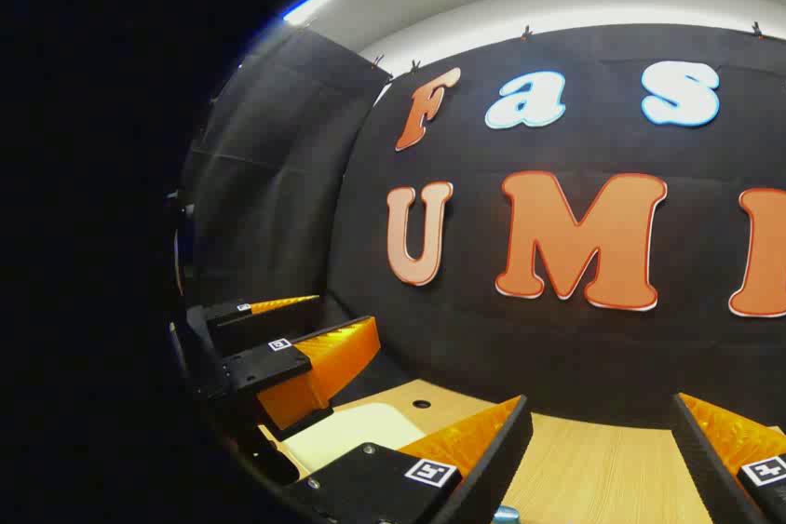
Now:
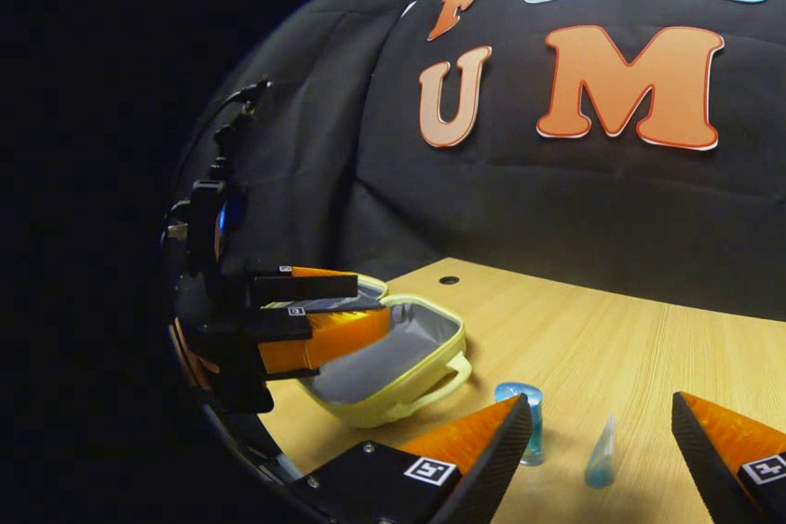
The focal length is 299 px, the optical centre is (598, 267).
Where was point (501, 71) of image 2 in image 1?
[462, 210]
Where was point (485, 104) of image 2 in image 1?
[448, 249]
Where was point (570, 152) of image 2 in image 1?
[526, 307]
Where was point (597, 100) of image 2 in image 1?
[549, 262]
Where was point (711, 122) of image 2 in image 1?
[651, 282]
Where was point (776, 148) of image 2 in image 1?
[711, 295]
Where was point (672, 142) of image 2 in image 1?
[616, 305]
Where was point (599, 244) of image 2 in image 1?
[555, 385]
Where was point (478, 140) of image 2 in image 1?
[442, 284]
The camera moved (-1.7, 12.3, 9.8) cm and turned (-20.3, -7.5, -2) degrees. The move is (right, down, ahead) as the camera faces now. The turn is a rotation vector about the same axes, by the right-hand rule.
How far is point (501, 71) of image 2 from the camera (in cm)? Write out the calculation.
In image 1: (462, 210)
Lens distortion: too large to triangulate
Estimated depth ≈ 52.2 cm
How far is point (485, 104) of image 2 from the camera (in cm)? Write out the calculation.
In image 1: (448, 249)
Lens distortion: too large to triangulate
Estimated depth ≈ 56.7 cm
